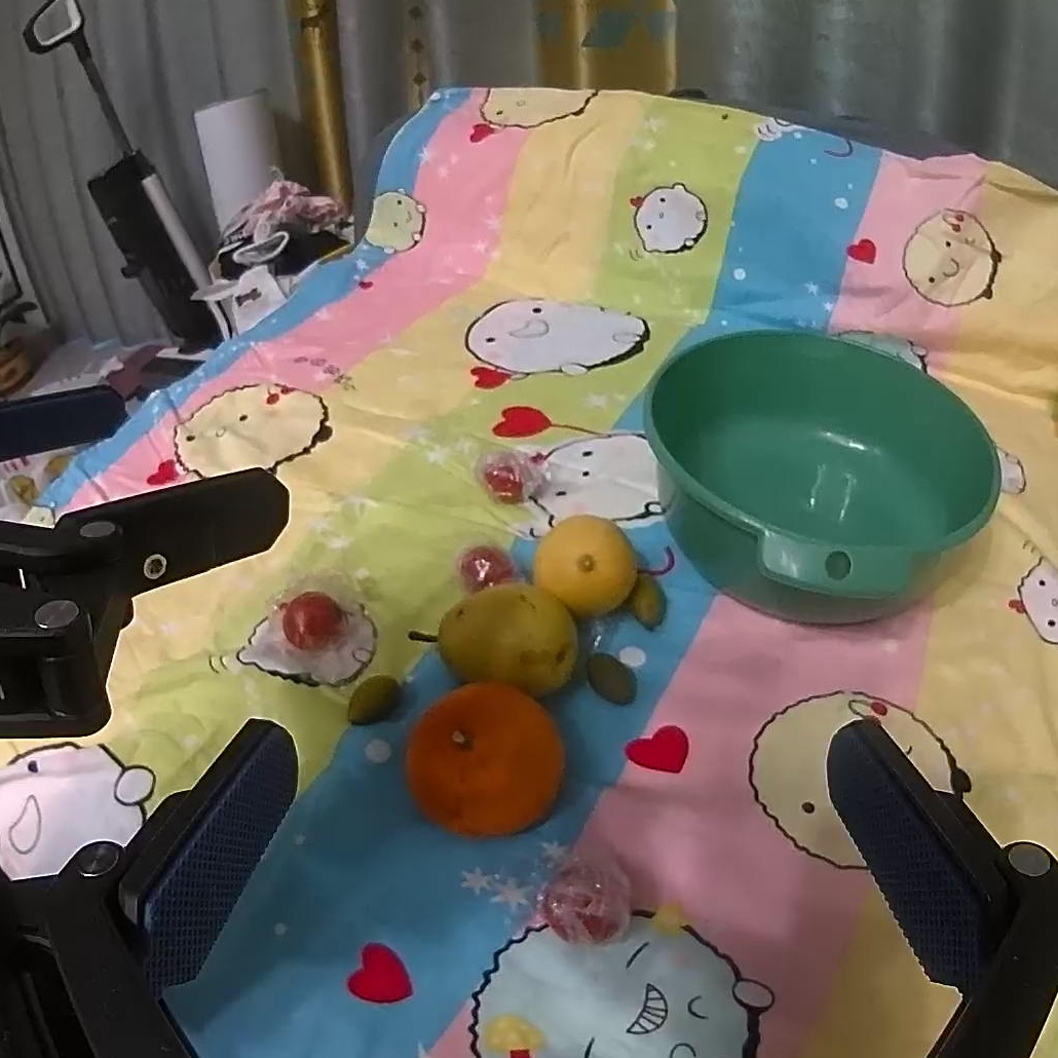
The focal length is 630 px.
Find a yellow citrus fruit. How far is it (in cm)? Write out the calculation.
Pixel: (582, 563)
Opposite edges: (548, 532), (628, 596)
Size in the image = √((628 - 548)² + (596 - 532)²) = 102 px
Physical size ≈ 5.1 cm
Distance from the camera = focal length · physical size / size in the image = 630 · 5.1 / 102 = 31.5 cm
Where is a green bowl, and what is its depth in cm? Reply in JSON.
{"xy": [823, 470], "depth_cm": 39.9}
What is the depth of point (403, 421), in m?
0.472
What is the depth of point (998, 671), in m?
0.282
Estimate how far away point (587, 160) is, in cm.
57.8
